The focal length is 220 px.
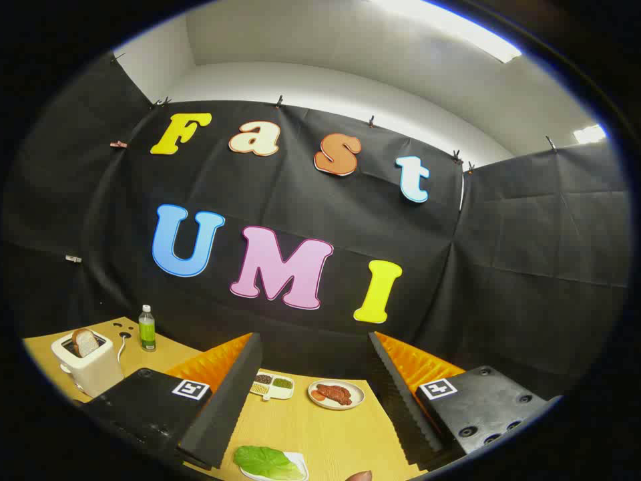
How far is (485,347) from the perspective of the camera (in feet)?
1.93

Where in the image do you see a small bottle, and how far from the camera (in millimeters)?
(147, 328), 513 millimeters

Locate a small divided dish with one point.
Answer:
[273, 385]

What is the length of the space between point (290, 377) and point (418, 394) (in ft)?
2.60

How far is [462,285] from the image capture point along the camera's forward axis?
83.2 centimetres

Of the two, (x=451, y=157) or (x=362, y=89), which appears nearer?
(x=451, y=157)

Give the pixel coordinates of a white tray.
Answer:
(298, 461)

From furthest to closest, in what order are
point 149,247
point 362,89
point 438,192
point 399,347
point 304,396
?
point 362,89 → point 438,192 → point 149,247 → point 304,396 → point 399,347

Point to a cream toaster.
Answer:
(89, 367)

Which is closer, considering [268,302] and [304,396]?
[304,396]

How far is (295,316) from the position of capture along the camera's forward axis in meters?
0.78

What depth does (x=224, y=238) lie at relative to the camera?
779 mm

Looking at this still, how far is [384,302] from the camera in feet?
2.78

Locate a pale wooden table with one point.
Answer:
(326, 438)

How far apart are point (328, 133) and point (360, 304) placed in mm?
879

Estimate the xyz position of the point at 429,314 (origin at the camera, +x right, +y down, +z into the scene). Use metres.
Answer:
(0.507, 0.388, 0.877)

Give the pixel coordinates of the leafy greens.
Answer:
[266,461]

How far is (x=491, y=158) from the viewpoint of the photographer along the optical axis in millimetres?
1242

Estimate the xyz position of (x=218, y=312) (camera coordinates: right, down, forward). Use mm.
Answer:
(-397, 314, 738)

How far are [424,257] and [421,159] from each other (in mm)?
568

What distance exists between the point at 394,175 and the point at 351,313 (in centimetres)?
71.8

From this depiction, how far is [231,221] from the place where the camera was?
79.2 centimetres

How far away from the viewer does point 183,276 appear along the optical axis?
73.5 centimetres
